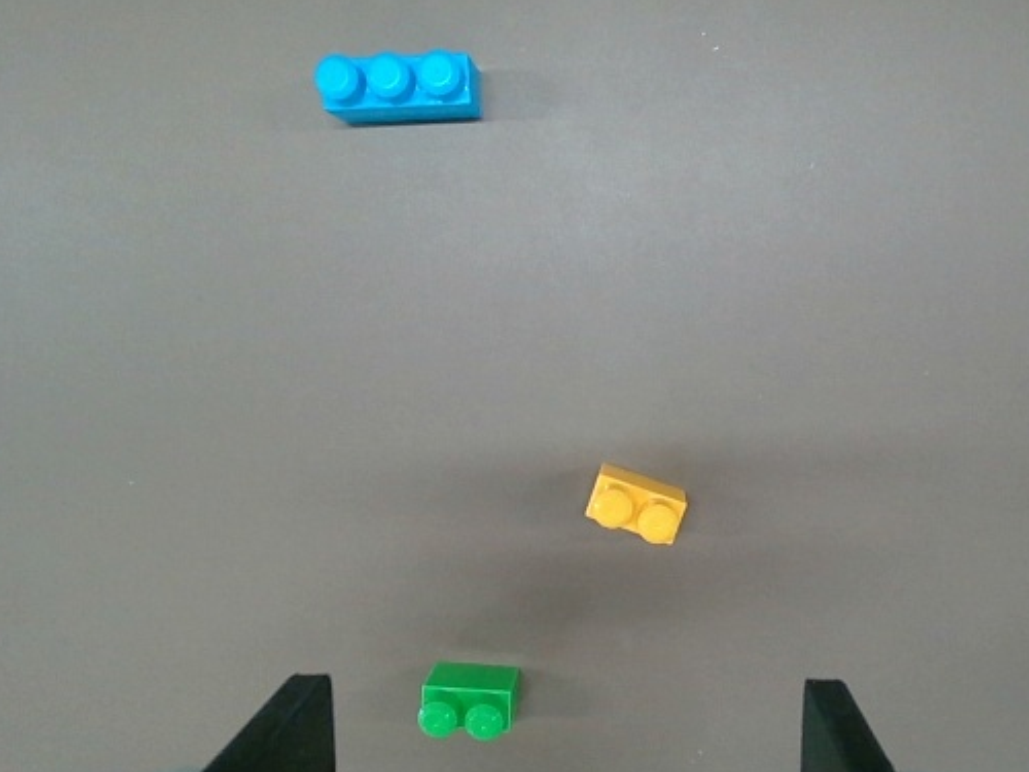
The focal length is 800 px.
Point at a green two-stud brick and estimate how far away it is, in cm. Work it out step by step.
Location: (476, 696)
Edge pixels: (422, 697), (514, 705)
Apparent span = sqrt((514 - 422)^2 + (705 - 697)^2) = 92 px
Actual span ≈ 6.4 cm
Depth = focal length * actual span / apparent span = 800 * 6.4 / 92 = 55.7 cm
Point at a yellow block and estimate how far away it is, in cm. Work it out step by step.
Location: (630, 501)
Edge pixels: (592, 490), (680, 521)
Apparent span = sqrt((680 - 592)^2 + (521 - 490)^2) = 93 px
Actual span ≈ 6.0 cm
Depth = focal length * actual span / apparent span = 800 * 6.0 / 93 = 51.6 cm
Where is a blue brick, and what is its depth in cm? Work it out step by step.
Location: (389, 87)
Edge pixels: (320, 90), (478, 84)
Apparent span = sqrt((478 - 320)^2 + (90 - 84)^2) = 158 px
Actual span ≈ 9.6 cm
Depth = focal length * actual span / apparent span = 800 * 9.6 / 158 = 48.6 cm
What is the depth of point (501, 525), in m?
0.571
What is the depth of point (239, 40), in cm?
53.0
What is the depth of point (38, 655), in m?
0.585
